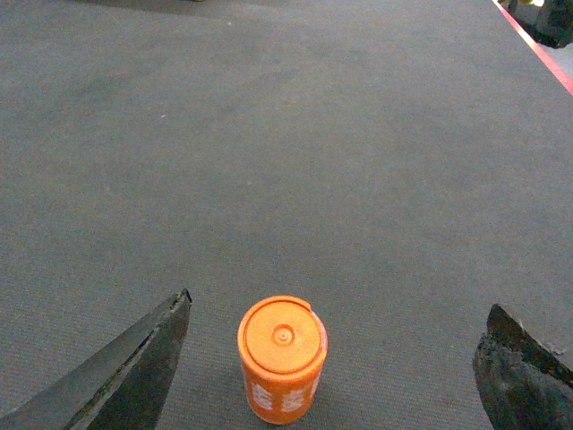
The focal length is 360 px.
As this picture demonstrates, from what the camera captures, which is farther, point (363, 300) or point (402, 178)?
point (402, 178)

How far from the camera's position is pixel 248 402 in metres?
0.229

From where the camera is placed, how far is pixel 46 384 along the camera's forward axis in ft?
0.755

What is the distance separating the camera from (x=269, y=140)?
45.3 centimetres

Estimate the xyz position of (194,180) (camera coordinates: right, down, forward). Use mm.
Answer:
(-105, -46, 386)

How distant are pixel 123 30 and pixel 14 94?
0.970 feet

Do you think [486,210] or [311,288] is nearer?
[311,288]

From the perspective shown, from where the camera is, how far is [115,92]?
520mm

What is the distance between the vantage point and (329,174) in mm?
410

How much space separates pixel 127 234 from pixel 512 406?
315 mm

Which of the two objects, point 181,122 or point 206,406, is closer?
point 206,406

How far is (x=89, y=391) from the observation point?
66 millimetres

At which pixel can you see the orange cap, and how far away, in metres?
[282, 358], 0.171 metres

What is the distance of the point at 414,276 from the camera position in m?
0.311

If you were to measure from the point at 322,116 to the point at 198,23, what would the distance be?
0.450 m

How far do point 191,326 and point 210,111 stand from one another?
32.9 cm

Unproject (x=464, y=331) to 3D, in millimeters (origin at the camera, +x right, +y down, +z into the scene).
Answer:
(131, 84, 275)

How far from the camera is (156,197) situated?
363 mm
